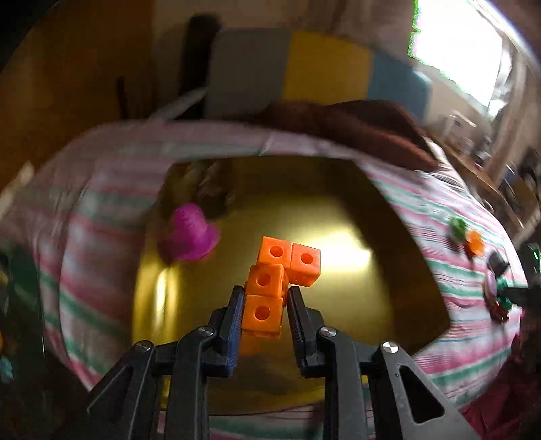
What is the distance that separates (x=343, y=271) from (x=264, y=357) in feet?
0.428

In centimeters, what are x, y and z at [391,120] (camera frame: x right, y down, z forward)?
(38.4, -35.5, 47.9)

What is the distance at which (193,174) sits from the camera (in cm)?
22.5

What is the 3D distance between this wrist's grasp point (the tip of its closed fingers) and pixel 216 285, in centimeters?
9.2

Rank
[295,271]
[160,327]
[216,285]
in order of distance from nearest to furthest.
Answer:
1. [295,271]
2. [160,327]
3. [216,285]

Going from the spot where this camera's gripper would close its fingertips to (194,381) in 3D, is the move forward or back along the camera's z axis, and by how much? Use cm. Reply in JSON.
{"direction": "back", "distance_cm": 8.1}

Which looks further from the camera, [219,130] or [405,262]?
[219,130]

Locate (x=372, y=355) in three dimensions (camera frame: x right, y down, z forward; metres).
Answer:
(0.042, 0.047, 0.065)

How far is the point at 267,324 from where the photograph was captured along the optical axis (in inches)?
3.94

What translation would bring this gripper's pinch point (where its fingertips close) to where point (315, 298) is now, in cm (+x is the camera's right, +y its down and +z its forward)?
(5.2, 2.9, 7.6)

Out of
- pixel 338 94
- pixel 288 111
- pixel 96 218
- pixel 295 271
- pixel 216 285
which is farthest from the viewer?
pixel 338 94

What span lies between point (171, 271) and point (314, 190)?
0.234m

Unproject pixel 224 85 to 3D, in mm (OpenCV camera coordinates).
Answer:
(-196, -714, 781)

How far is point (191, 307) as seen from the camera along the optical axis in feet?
0.616

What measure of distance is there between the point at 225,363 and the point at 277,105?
1.624 ft

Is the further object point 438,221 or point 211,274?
point 438,221

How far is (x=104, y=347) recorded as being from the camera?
14.1 centimetres

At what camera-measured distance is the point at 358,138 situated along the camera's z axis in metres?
0.413

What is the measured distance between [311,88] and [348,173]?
0.719 m

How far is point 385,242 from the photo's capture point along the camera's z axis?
244 mm

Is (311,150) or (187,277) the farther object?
(311,150)

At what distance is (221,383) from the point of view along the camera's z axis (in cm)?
14.6

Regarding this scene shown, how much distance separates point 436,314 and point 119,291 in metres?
0.341

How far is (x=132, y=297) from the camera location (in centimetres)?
18.3

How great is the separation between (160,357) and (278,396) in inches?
5.18

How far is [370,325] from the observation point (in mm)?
188

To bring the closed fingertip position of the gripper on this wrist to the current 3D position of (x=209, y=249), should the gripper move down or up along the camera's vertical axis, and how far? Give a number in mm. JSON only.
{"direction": "up", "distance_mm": 21}
